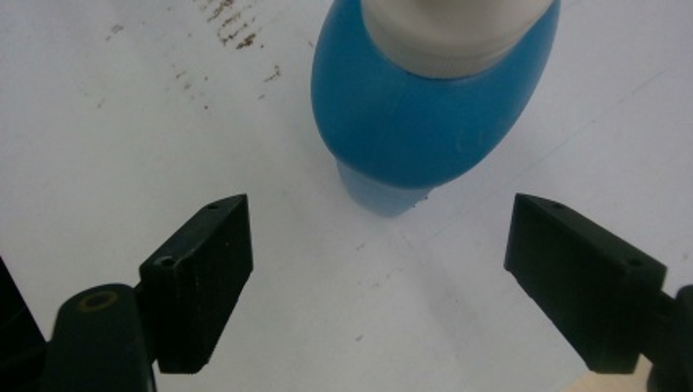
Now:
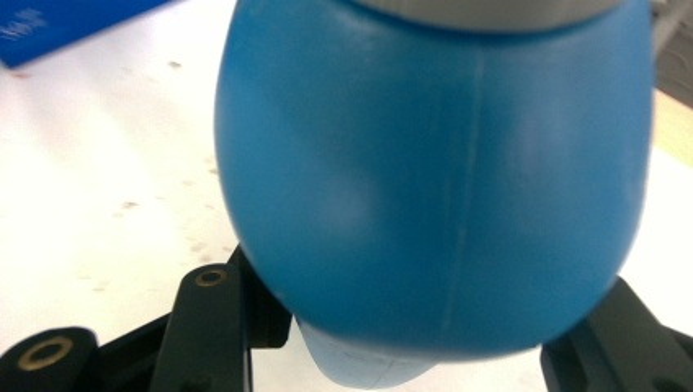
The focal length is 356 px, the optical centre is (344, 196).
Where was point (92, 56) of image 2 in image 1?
out of view
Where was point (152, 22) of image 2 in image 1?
out of view
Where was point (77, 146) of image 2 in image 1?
out of view
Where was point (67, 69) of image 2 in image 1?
out of view
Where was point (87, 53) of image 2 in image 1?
out of view
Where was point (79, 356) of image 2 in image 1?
on the gripper
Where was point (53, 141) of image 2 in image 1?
out of view
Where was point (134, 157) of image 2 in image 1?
out of view
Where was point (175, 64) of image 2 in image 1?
out of view
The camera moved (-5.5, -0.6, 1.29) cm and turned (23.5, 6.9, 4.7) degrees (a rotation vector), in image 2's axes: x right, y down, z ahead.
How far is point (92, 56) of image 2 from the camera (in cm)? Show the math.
Same point in image 1: out of view, so can't triangulate
Depth ≈ 32.7 cm
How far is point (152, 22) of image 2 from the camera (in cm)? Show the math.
Same point in image 1: out of view, so can't triangulate
Depth ≈ 35.1 cm
